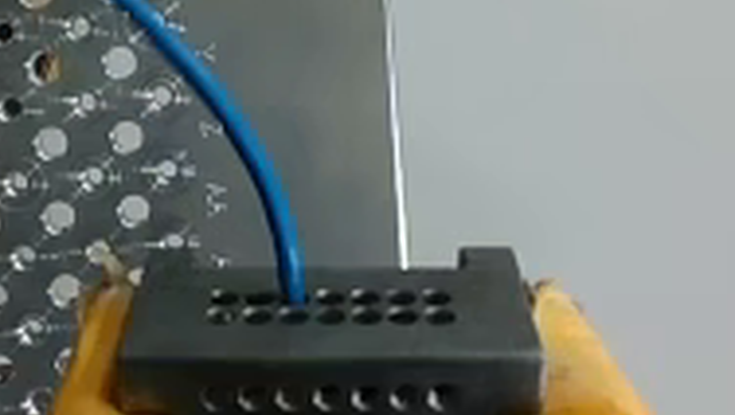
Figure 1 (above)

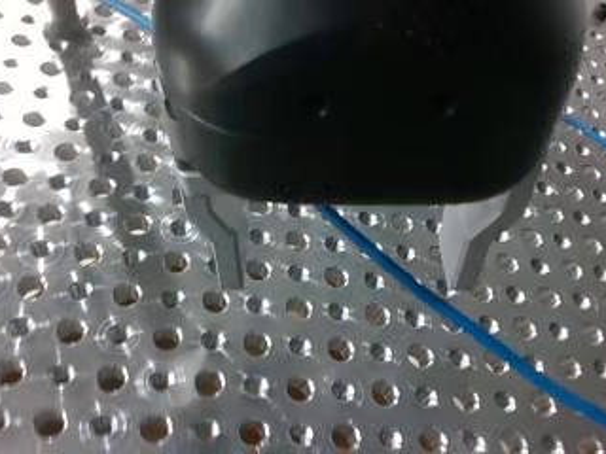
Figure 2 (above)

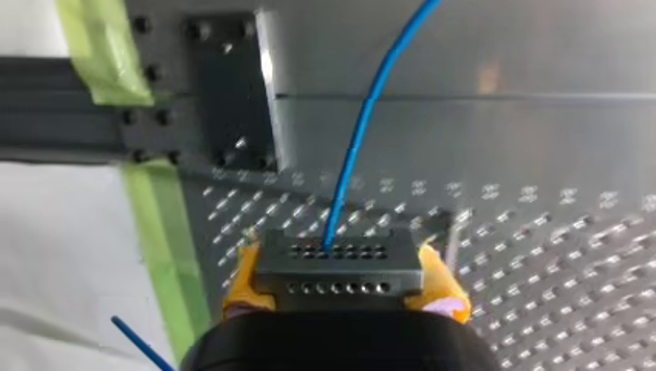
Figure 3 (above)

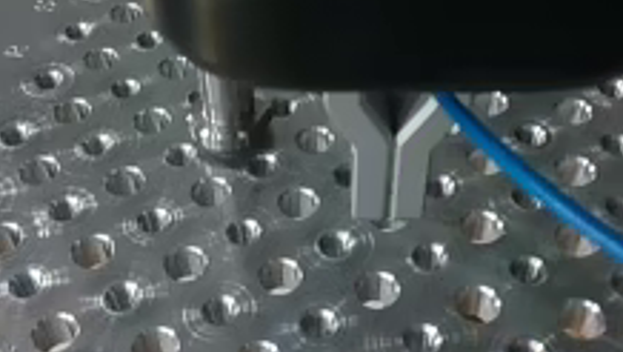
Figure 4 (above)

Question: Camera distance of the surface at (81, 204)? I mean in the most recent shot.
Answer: Somewhere near 193 mm.

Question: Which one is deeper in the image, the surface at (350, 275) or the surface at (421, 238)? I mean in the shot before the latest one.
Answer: The farther one is the surface at (421, 238).

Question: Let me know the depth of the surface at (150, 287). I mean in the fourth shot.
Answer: 178 mm, roughly.

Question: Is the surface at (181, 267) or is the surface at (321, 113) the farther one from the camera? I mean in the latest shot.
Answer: The surface at (321, 113) sits farther back.

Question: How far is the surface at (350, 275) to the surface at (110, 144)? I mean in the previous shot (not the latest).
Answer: About 306 mm.

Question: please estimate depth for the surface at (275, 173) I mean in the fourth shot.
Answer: Approximately 198 mm.

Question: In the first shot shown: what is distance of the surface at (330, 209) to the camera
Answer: About 321 mm from the camera.

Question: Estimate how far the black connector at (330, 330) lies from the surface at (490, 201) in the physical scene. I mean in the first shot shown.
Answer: Roughly 220 mm.

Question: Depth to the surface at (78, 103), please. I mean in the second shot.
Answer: It's about 227 mm away.

